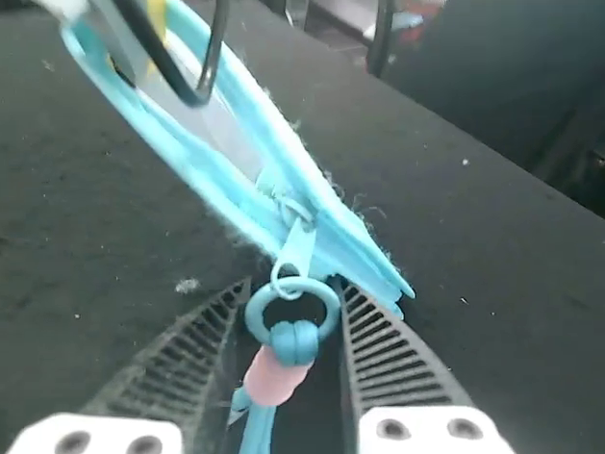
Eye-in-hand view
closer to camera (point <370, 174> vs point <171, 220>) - point <171, 220>
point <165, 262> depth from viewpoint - 28 cm
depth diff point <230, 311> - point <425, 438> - 4 cm
